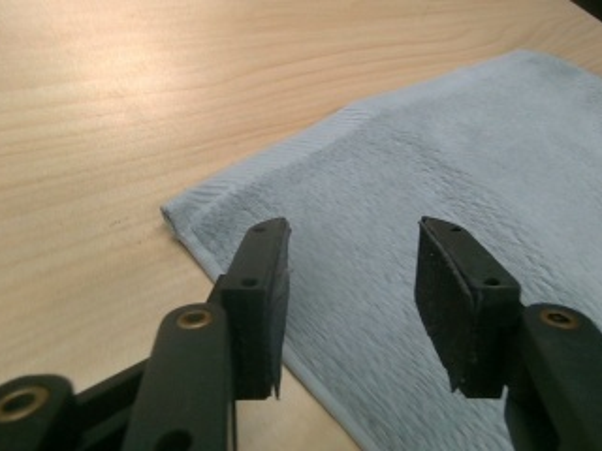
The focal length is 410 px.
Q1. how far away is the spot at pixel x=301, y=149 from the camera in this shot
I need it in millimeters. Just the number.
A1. 195

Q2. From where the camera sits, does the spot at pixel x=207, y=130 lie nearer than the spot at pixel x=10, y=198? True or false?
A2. false

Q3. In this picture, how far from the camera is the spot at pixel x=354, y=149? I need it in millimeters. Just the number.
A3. 204

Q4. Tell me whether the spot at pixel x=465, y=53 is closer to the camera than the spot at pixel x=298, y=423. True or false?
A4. false

